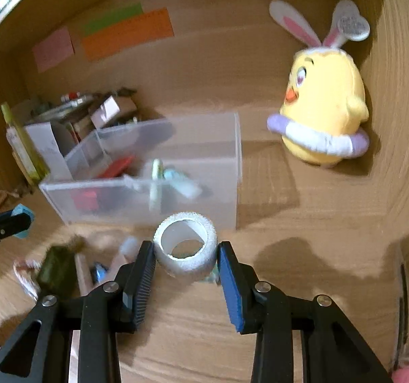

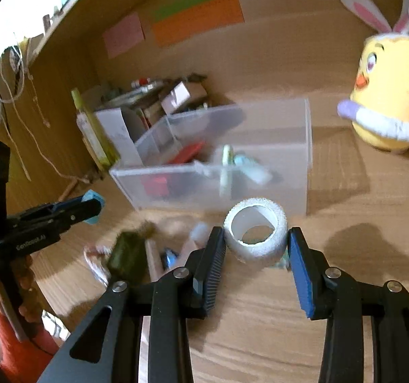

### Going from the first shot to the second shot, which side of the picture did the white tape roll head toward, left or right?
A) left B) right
B

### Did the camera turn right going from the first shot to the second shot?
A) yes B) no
B

